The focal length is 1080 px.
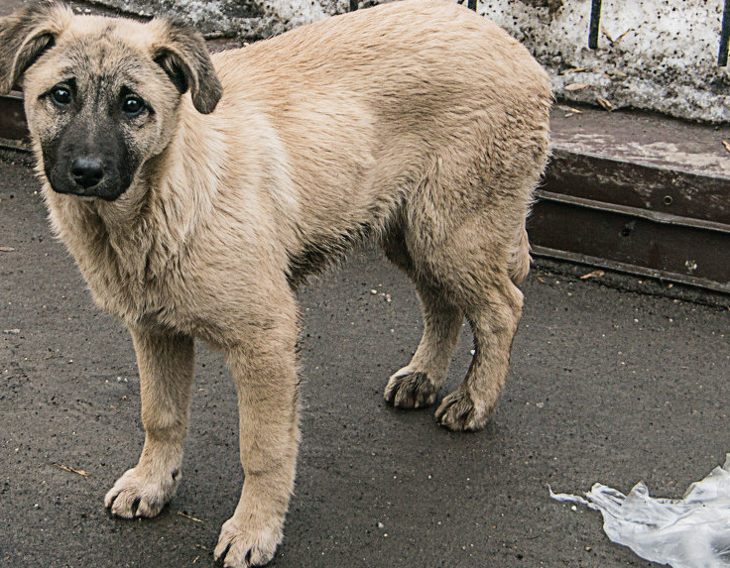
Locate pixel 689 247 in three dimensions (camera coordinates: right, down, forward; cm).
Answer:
(158, -18, 530)

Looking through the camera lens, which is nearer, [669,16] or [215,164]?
[215,164]

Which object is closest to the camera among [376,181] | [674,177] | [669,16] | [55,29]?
[55,29]

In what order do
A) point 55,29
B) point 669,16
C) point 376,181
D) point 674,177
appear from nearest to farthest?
1. point 55,29
2. point 376,181
3. point 674,177
4. point 669,16

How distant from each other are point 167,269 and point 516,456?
1665 mm

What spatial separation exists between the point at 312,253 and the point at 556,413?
1.33 metres

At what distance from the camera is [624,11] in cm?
635

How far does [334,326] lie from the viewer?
16.5 feet

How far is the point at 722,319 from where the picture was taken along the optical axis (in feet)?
17.1

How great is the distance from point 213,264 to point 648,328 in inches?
98.3

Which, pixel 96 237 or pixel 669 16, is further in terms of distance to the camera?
pixel 669 16

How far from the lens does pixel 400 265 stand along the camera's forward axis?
4.44m

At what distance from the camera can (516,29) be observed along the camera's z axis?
628cm

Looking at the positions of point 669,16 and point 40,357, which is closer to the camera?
point 40,357

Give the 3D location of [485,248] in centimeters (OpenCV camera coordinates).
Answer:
(46, -14, 415)

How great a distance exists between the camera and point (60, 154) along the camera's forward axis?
3060 mm

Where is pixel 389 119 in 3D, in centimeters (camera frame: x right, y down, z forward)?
(9, -60, 393)

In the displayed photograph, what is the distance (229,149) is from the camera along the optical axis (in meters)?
3.58

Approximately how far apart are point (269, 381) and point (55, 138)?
40.3 inches

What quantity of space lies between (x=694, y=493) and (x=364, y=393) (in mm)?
1371

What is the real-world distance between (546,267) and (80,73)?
3040 millimetres

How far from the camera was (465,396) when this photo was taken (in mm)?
4380

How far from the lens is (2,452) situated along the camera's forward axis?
4025 millimetres
